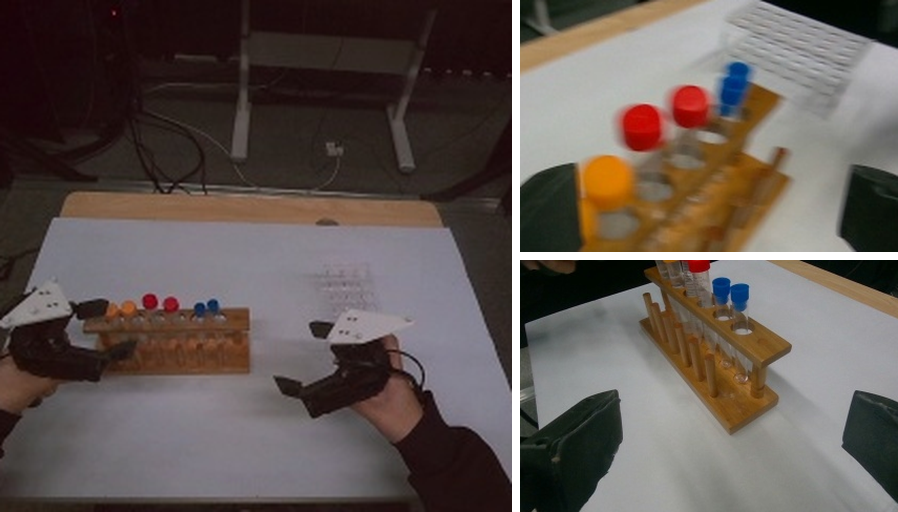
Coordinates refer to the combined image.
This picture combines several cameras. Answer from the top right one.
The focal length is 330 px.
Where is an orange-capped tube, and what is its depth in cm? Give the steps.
Pixel: (608, 178)
Endpoints: (588, 199), (632, 195)
Size in pixels = √((632 − 588)² + (199 − 195)²) = 44 px
True size ≈ 1.7 cm
Distance = focal length × true size ÷ size in pixels = 330 × 1.7 ÷ 44 = 12.8 cm
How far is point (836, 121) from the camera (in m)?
0.382
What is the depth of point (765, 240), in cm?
26.1
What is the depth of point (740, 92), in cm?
18.4
